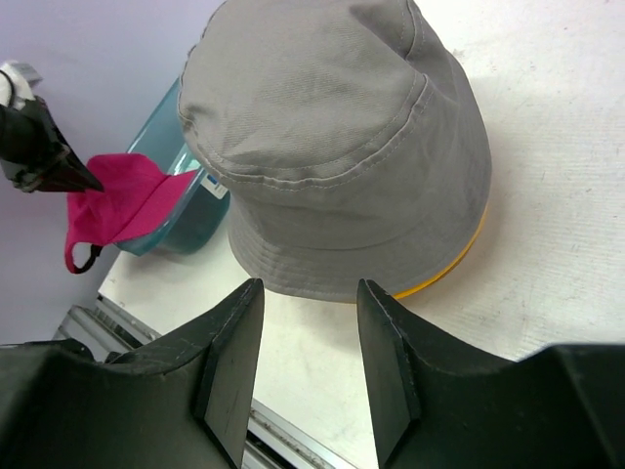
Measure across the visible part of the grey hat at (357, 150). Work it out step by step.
Real size: about 18.7 cm
Edge pixels: (193, 150), (488, 150)
Size in the image = 488 - 193 = 295 px
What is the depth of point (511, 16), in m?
0.428
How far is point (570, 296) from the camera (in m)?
0.274
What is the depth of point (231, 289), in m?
0.472
